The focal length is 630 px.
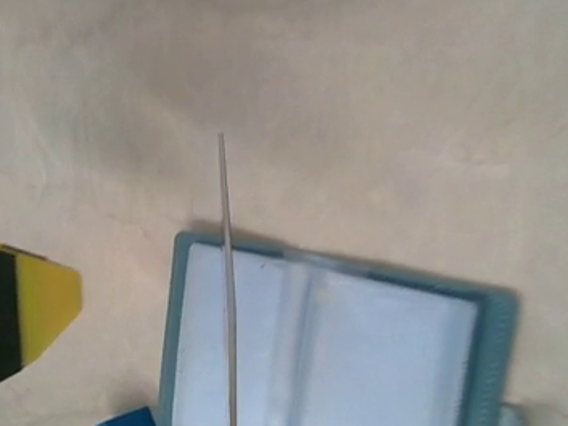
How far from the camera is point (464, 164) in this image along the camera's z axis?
247 millimetres

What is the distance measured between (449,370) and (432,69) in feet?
0.378

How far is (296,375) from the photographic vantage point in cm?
27.2

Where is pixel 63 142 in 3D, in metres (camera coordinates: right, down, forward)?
(-0.130, -0.042, 0.365)

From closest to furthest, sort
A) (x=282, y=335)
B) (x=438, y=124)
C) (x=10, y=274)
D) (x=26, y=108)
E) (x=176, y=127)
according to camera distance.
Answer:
(x=10, y=274) → (x=438, y=124) → (x=282, y=335) → (x=176, y=127) → (x=26, y=108)

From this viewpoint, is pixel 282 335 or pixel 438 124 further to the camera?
pixel 282 335

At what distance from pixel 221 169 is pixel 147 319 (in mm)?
95

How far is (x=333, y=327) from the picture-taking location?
264mm

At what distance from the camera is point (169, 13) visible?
12.70 inches

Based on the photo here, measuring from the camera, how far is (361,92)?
0.269 metres

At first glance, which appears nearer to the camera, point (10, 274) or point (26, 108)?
point (10, 274)

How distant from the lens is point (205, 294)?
0.971 ft

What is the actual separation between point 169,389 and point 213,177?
0.108 metres

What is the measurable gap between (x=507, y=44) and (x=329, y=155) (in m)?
0.080

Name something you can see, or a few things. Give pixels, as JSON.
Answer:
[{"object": "card", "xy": [226, 304]}]

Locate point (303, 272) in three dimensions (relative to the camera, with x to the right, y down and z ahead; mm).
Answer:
(8, 26, 273)

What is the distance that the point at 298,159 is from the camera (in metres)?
0.285

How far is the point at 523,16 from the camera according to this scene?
0.777ft
